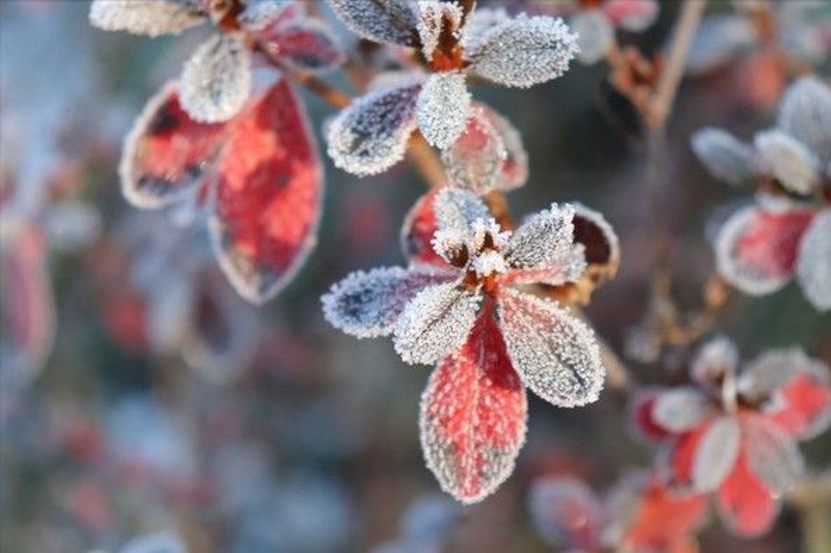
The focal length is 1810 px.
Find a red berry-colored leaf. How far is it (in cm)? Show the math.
Pixel: (266, 195)
Edge pixels: (255, 301), (280, 80)
Size in pixels = √((280 - 255)² + (301 - 80)²) = 222 px
Actual size ≈ 2.9 cm
Distance from the camera = focal length × actual size / size in pixels = 1810 × 2.9 / 222 = 23.6 cm
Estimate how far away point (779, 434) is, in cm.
25.1
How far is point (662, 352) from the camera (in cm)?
27.0
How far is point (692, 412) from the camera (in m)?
0.25
